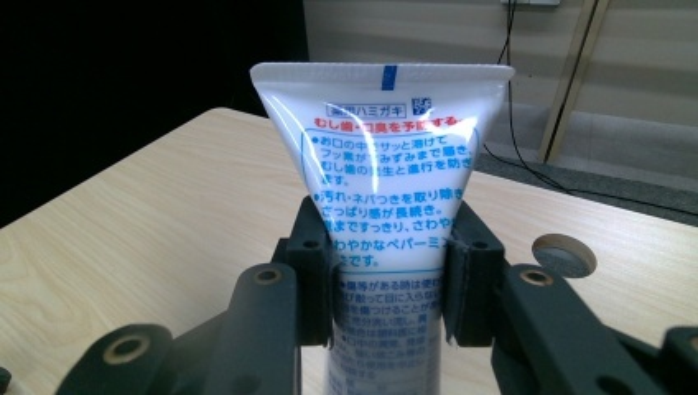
In the comparison between point <221, 216> and the toothpaste tube @ <387, 157>, the closer to the camera is the toothpaste tube @ <387, 157>.
Point <165, 216> appears at a camera distance of 0.406 metres.
Point <553, 25> and point <481, 69> differ in depth, and the closer of them is point <481, 69>.
The actual distance between the toothpaste tube @ <387, 157> and point <221, 216> is close to 0.348 metres.
Weighing point <598, 150> against point <481, 232> for camera distance, the nearer is point <481, 232>.
Point <376, 218> appears at a camera distance of 0.083 metres.
